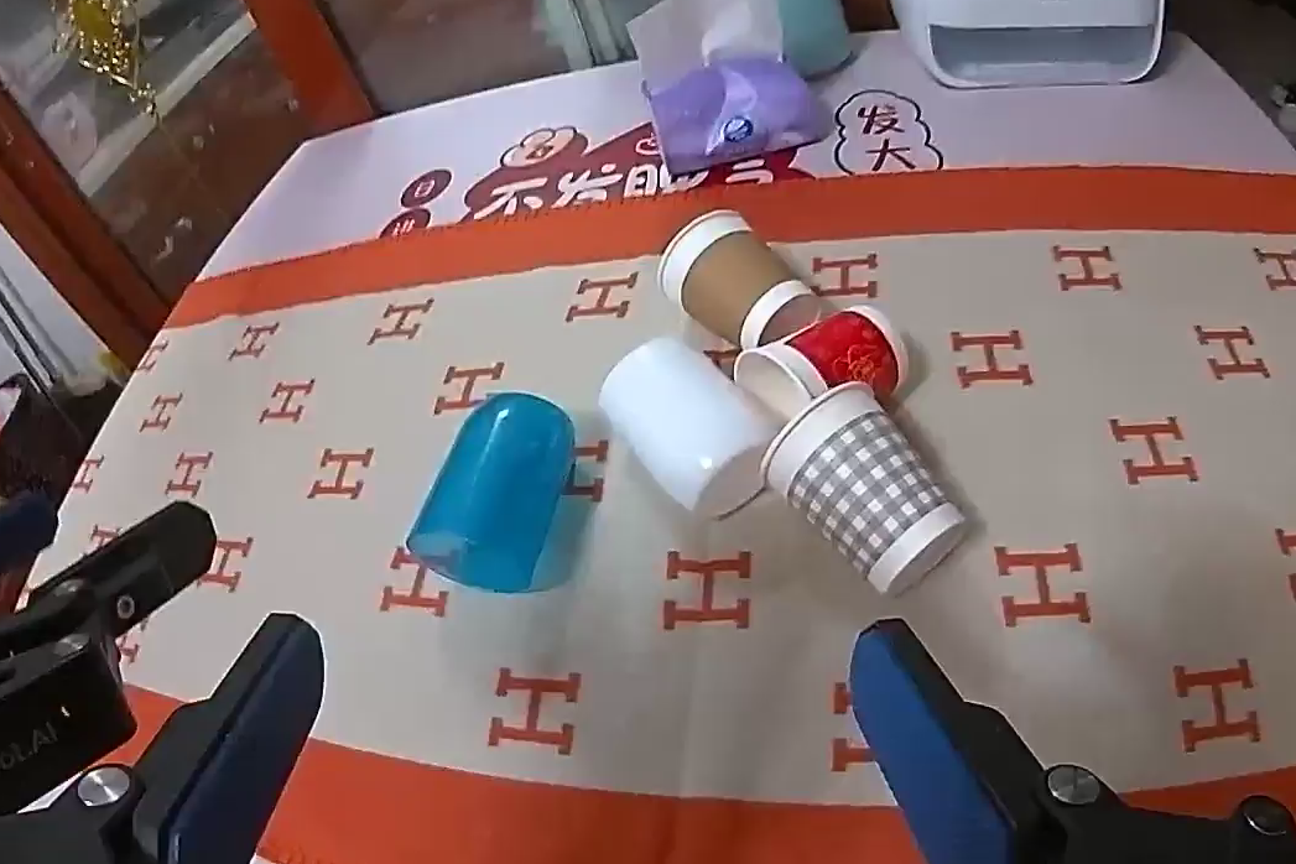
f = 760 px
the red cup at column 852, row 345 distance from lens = 15.3 inches
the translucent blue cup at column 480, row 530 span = 4.5 inches
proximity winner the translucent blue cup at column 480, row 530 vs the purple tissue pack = The translucent blue cup
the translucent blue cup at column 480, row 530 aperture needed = 2.8 inches
